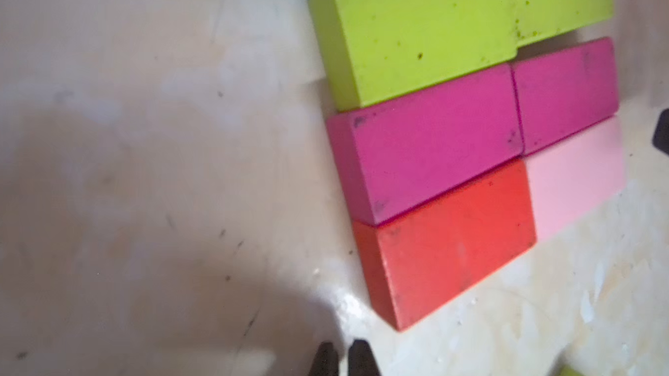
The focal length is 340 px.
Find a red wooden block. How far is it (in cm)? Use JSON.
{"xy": [446, 243], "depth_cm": 9.8}
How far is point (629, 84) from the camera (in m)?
0.165
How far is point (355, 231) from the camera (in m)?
0.099
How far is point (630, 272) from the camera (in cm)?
17.6
